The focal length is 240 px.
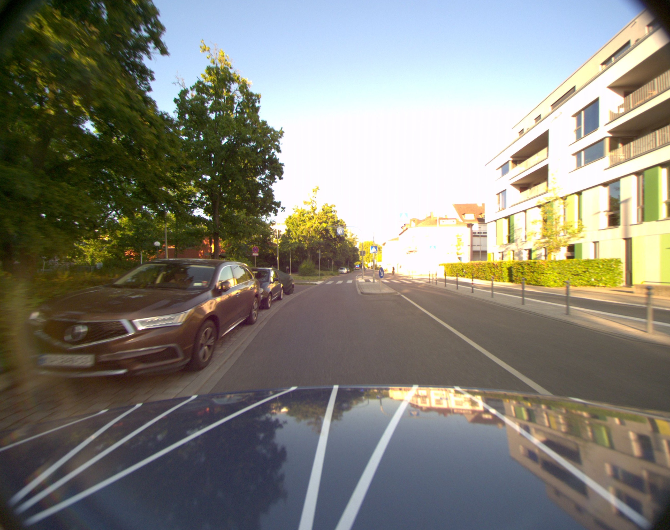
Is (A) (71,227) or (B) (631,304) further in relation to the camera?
(B) (631,304)

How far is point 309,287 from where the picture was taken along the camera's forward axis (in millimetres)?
18726

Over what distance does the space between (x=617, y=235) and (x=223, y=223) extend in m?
24.2

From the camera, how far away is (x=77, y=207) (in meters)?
5.61

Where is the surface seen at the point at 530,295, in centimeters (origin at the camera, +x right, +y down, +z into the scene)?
(1065, 153, 1290)

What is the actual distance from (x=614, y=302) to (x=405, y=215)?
12.9m

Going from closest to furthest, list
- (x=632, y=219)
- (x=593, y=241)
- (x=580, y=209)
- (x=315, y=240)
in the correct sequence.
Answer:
(x=632, y=219) < (x=593, y=241) < (x=580, y=209) < (x=315, y=240)

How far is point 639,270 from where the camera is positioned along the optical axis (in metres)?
13.4

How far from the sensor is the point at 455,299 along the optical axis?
1240cm

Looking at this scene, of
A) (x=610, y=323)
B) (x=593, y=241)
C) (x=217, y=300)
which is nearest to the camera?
(x=217, y=300)

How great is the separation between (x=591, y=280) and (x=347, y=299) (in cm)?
1480

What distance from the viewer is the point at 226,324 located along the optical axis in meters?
4.38

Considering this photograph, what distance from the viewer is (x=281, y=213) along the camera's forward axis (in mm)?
15114

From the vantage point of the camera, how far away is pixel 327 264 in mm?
50382

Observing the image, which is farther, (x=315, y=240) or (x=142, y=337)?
(x=315, y=240)

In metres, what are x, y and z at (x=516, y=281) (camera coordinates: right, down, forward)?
(13.56, 1.04, 17.68)

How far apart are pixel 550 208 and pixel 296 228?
31.6 meters

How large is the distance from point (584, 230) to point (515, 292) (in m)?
6.97

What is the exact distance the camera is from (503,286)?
1821 centimetres

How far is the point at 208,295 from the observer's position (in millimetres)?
4003

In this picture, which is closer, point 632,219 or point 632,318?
point 632,318

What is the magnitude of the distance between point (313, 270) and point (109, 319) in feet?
106

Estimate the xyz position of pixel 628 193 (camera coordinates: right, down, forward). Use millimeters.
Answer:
(17298, -4384, 13926)
